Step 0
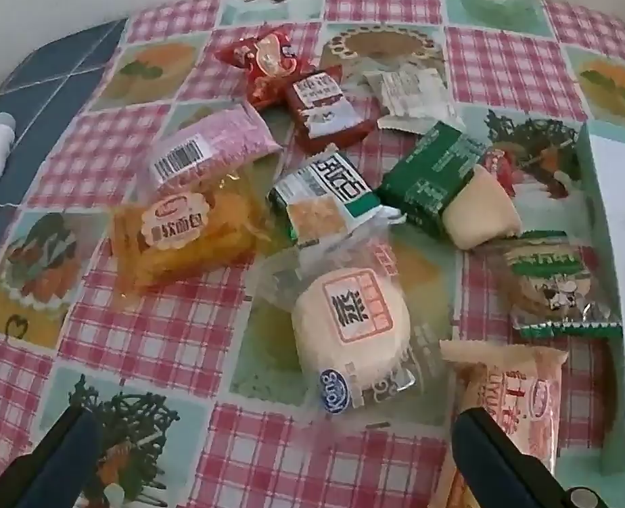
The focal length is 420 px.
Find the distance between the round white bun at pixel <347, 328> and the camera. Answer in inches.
6.8 in.
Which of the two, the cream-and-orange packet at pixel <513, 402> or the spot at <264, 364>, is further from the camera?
The spot at <264, 364>.
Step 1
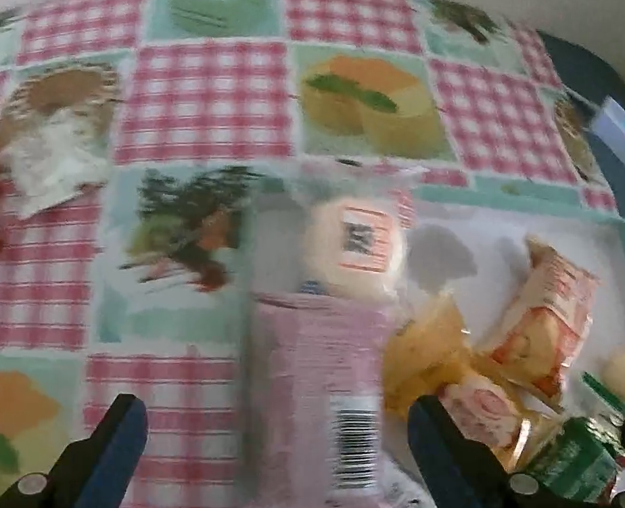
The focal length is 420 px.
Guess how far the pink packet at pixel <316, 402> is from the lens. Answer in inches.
6.0 in.
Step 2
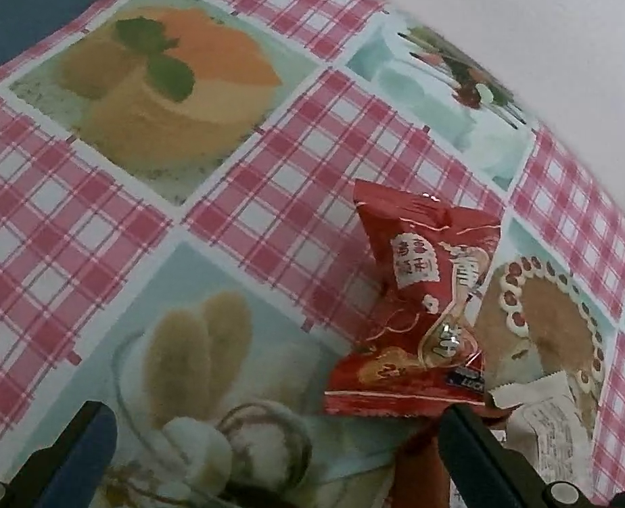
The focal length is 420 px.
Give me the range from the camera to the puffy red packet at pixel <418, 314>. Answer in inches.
4.9 in.
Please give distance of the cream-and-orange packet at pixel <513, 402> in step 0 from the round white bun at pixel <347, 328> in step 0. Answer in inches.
3.1 in.
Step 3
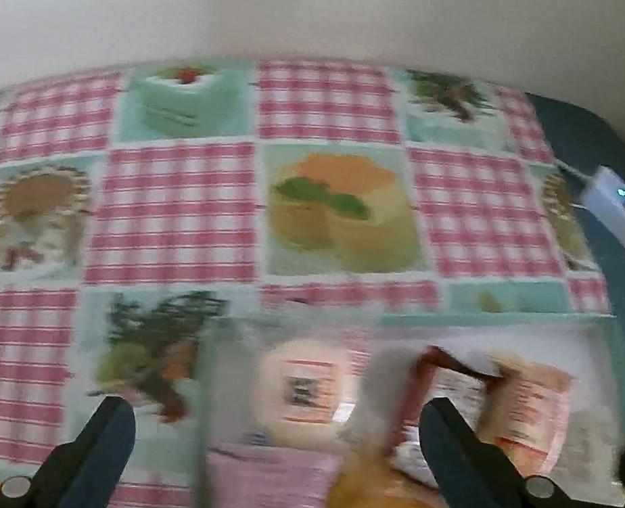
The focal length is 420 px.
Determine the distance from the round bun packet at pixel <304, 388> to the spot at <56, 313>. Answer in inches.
7.0 in.
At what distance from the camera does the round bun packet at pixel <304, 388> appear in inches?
7.3 in.
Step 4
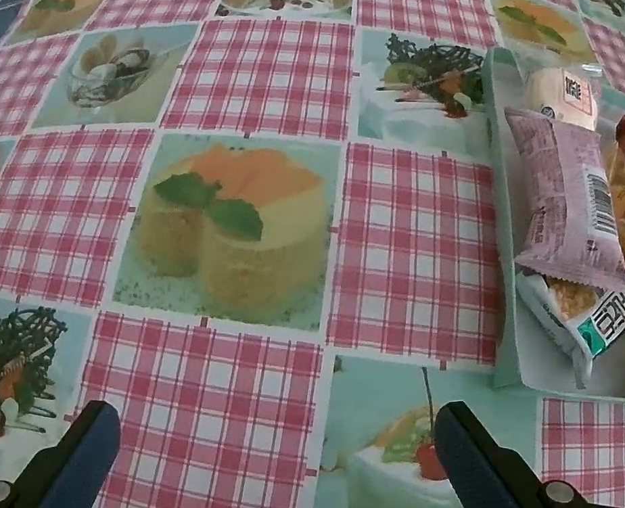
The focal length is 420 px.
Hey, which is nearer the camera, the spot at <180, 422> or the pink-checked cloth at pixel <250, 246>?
The spot at <180, 422>.
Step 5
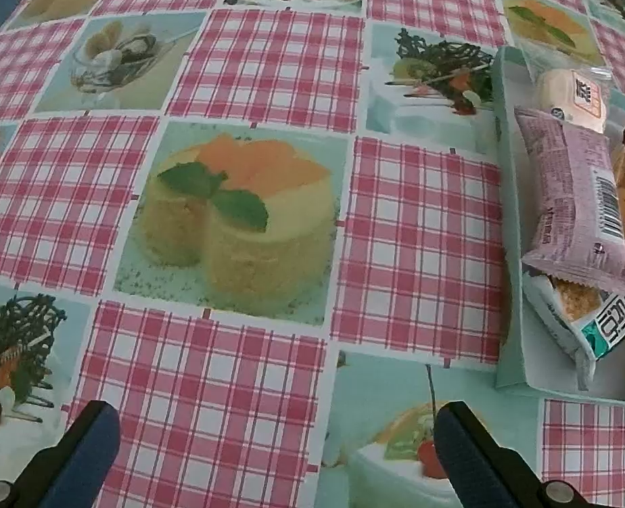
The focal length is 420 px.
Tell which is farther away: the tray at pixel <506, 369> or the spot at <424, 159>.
The spot at <424, 159>.
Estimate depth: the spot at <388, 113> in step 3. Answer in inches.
13.8 in.
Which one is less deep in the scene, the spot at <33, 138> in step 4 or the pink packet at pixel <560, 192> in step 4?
The pink packet at pixel <560, 192> in step 4.
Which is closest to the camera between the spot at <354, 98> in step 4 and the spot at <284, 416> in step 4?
The spot at <284, 416> in step 4.
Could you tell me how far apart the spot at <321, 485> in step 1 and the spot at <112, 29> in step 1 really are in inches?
14.6 in.
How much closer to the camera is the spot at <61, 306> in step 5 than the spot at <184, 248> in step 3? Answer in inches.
3.0 in.
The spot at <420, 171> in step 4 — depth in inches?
9.5 in.
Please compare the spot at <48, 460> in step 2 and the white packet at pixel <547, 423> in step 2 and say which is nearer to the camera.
The spot at <48, 460> in step 2.
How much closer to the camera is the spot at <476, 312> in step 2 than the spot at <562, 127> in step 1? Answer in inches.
5.9 in.
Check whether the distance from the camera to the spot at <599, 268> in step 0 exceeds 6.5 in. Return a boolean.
True
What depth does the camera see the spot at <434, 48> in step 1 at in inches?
13.3 in.
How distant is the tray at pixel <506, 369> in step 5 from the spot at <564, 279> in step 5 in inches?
2.2 in.
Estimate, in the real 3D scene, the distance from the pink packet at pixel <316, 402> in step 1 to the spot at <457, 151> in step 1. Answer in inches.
8.8 in.
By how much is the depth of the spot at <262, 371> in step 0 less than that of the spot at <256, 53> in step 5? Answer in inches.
2.3 in.
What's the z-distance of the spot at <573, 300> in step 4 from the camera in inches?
7.1 in.
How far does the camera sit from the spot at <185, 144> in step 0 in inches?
10.4 in.
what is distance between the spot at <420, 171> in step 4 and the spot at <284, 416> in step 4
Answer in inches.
6.2 in.
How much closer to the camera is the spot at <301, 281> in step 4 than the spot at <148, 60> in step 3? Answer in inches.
5.9 in.
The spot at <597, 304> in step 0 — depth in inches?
6.8 in.
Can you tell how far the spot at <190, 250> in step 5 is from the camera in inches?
8.4 in.
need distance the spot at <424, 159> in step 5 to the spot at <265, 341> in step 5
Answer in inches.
5.6 in.
